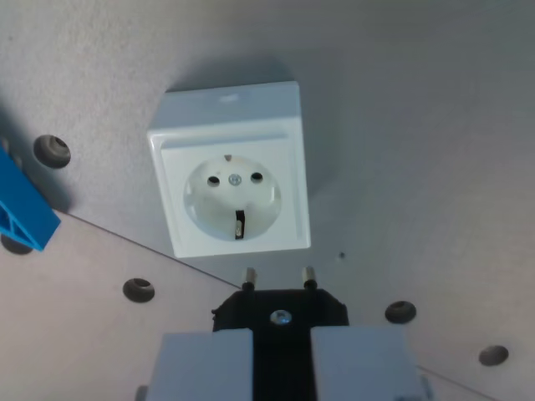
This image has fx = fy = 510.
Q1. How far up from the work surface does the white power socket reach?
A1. It's 51 mm tall.

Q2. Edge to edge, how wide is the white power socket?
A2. It measures about 59 mm.

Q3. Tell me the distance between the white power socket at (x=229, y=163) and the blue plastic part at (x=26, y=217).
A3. About 103 mm, straight-line.

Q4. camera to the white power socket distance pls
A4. Roughly 216 mm from the viewpoint.

